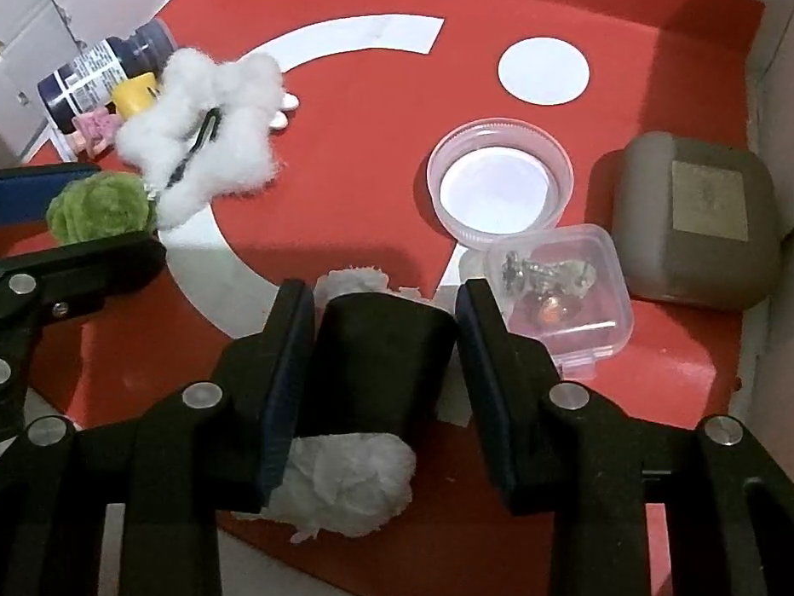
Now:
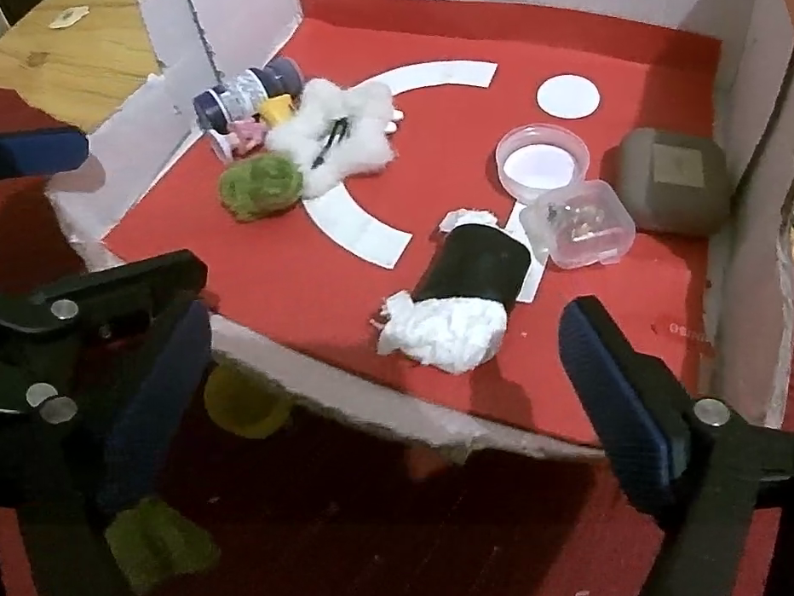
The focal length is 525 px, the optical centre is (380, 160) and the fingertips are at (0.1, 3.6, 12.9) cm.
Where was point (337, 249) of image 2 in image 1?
[193, 317]
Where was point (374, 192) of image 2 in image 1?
[250, 223]
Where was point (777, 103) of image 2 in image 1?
out of view
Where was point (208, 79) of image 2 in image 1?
[63, 55]
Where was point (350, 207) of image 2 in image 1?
[217, 247]
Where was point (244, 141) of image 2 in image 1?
[91, 142]
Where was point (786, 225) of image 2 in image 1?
out of view
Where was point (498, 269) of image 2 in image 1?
[401, 383]
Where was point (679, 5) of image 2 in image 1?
out of view
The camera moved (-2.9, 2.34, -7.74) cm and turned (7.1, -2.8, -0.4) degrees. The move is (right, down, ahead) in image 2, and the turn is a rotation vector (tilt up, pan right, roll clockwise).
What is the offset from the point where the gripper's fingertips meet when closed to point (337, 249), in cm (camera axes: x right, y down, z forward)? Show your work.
In image 1: (193, 317)
Lens distortion: large, but it has little effect on this depth
Corrected for the turn = (193, 317) rotated by (-7.1, 2.8, 0.4) degrees = (212, 386)
Disparity in y = 386 - 249 = 137 px
Pixels from centre = 386 - 160 = 226 px
Depth = (focal length * move down - pixels from centre * move ahead) / disparity = (525 * 2.34 - 226 * (-7.74)) / 137 = (1228.5 - (-1749.24)) / 137 = 2977.74 / 137 = 21.7 cm
Right of the camera = (x - centre x) * depth / focal length = (337 - 380) * 21.7 / 525 = -1.8 cm
Down from the camera = (y - centre y) * depth / focal length = (249 - 160) * 21.7 / 525 = 3.7 cm
Offset = (right, down, depth) - fingertips = (-1.8, 3.7, 21.7) - (0.1, 3.6, 12.9) = (-1.9, 0.1, 8.8) cm
Is that point where the fingertips would close? no
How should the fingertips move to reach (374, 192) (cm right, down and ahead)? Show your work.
In image 1: (250, 223)
Lens distortion: small
Corrected for the turn = (250, 223) rotated by (-7.1, 2.8, 0.4) degrees = (274, 288)
Disparity in x = 274 - 374 = -100 px
Pixels from centre = 274 - 380 = -106 px
Depth = (focal length * move right - pixels from centre * move ahead) / disparity = (525 * (-2.9) - (-106) * (-7.74)) / (-100) = (-1522.5 - 820.44) / (-100) = -2342.94 / (-100) = 23.4 cm
Right of the camera = (x - centre x) * depth / focal length = (374 - 380) * 23.4 / 525 = -0.3 cm
Down from the camera = (y - centre y) * depth / focal length = (192 - 160) * 23.4 / 525 = 1.4 cm
Offset = (right, down, depth) - fingertips = (-0.3, 1.4, 23.4) - (0.1, 3.6, 12.9) = (-0.4, -2.2, 10.5) cm
Is that point where the fingertips would close? no
